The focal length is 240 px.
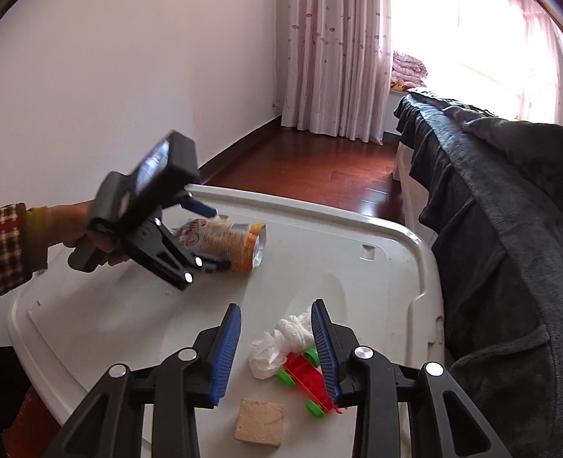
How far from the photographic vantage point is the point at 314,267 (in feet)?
0.972

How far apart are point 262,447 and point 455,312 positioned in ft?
0.839

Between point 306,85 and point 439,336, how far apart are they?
1.826m

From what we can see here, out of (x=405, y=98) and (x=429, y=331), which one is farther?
(x=405, y=98)

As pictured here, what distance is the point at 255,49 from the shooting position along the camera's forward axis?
124.0cm

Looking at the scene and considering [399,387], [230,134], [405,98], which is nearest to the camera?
[399,387]

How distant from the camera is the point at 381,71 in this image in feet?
4.400

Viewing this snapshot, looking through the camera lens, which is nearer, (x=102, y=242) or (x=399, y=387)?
(x=399, y=387)

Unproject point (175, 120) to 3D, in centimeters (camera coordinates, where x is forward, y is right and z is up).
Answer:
(86.8, -44.1, 46.6)

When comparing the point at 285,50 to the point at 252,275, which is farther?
the point at 285,50

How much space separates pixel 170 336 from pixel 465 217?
0.406 meters

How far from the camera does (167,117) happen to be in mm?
819

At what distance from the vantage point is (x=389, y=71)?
4.326ft

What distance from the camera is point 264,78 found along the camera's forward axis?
1.484 meters

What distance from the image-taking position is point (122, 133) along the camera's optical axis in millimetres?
642

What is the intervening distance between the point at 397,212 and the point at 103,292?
3.639 feet

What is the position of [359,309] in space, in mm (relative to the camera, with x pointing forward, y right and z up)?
(248, 88, -89)

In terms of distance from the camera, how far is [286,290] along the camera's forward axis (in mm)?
271

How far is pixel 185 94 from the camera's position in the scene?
0.869 metres

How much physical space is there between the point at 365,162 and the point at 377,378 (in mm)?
1537

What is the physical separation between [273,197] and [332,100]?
153.7cm

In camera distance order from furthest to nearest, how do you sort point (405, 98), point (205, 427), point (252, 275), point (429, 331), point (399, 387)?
point (405, 98) > point (252, 275) > point (429, 331) > point (205, 427) > point (399, 387)

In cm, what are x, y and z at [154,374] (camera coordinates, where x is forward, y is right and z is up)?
(6.4, -4.5, -5.0)
